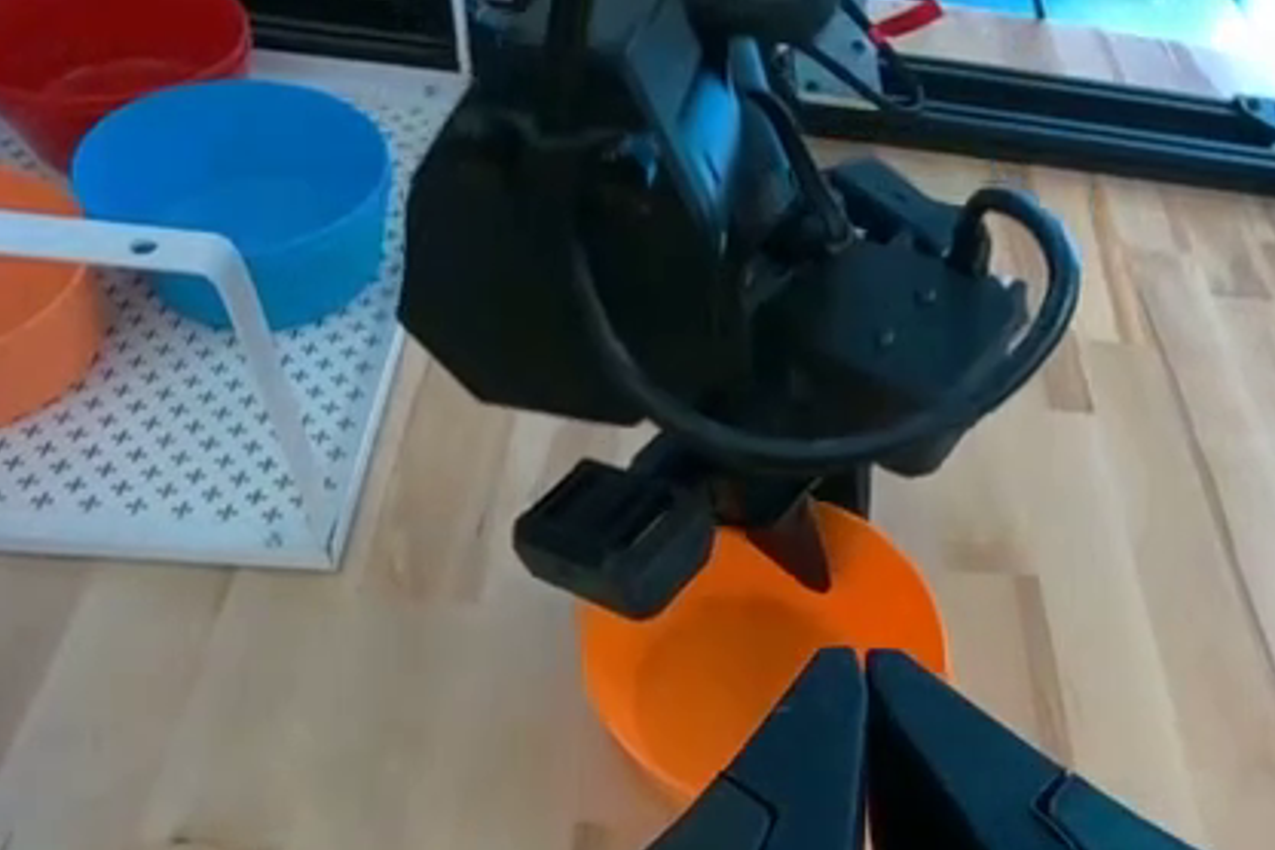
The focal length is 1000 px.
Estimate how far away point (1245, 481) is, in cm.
46.3
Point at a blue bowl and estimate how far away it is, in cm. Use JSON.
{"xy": [240, 157], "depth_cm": 44.9}
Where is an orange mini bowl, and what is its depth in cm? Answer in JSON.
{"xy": [689, 671], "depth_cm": 33.7}
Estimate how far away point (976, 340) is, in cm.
24.7
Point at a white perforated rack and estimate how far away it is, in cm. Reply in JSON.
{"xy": [154, 472], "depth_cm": 37.4}
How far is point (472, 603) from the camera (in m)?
0.364
